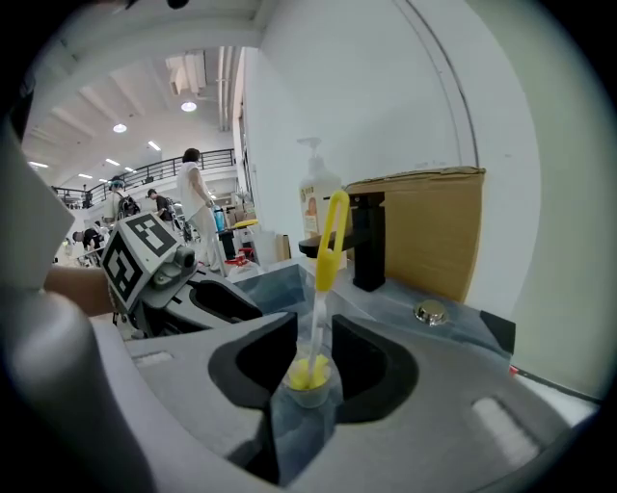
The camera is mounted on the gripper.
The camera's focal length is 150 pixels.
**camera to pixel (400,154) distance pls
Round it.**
~25 cm.

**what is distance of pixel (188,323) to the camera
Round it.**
~11 cm.

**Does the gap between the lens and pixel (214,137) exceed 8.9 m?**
Nope.

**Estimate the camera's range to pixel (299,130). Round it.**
~58 cm.

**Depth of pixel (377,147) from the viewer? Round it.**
~29 cm.

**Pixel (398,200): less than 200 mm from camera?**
Nope.

